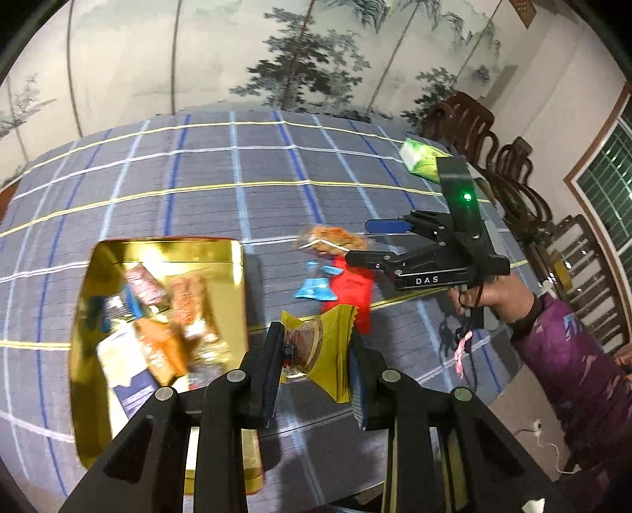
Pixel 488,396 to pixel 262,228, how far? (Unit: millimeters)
420
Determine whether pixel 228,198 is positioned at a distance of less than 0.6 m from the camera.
yes
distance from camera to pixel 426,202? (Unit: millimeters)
456
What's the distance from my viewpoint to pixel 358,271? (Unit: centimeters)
30
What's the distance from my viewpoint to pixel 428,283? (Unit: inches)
8
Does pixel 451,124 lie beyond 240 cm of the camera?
no
